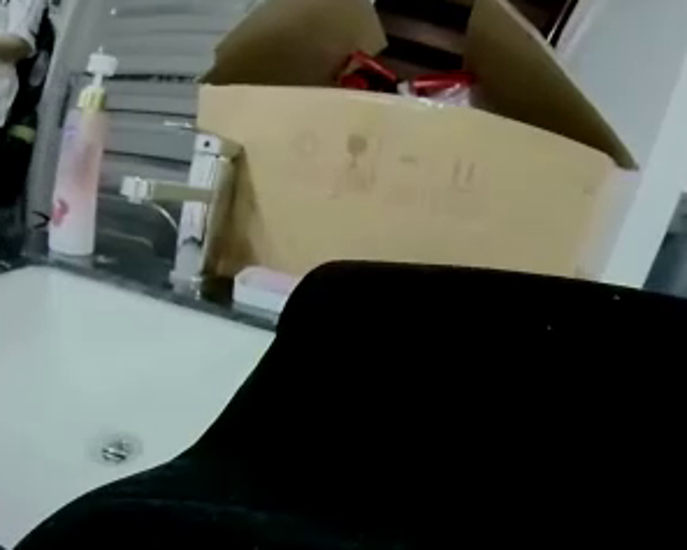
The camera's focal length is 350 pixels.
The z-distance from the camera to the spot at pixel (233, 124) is 0.463 m.
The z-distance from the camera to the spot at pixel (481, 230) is 0.392 m.
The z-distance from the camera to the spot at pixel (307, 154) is 0.437 m.
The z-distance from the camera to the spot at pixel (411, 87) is 0.661 m.
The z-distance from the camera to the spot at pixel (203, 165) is 0.428 m.
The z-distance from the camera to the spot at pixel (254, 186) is 0.470 m.
